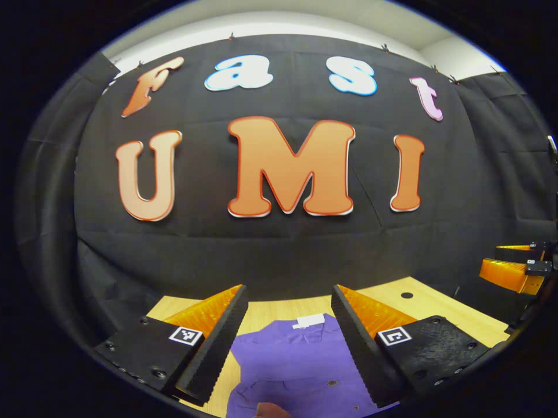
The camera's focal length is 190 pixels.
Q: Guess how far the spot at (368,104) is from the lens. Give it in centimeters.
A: 47.2 centimeters
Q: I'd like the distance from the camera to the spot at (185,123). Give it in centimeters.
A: 43.4 centimeters
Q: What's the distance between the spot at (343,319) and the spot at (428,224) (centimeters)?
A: 79.9 centimeters
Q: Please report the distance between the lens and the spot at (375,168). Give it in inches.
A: 20.6 inches
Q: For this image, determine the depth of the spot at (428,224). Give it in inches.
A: 24.5 inches
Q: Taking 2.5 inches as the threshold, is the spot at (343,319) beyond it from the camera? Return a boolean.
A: true
